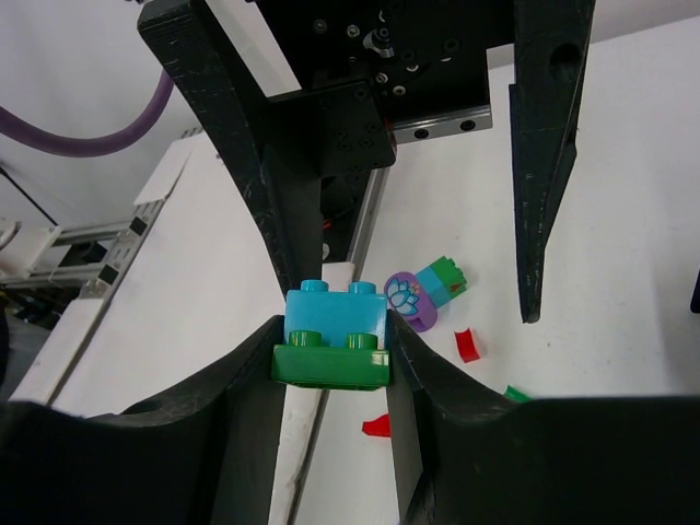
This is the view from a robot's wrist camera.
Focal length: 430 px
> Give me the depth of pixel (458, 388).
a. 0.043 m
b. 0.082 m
b
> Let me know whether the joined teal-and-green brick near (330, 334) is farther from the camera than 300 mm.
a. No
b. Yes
a
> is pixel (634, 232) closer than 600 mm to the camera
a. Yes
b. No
a
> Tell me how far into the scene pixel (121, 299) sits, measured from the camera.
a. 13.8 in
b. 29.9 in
b
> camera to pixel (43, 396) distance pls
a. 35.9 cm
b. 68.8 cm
b
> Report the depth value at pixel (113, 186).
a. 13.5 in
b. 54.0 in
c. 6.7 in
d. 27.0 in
b
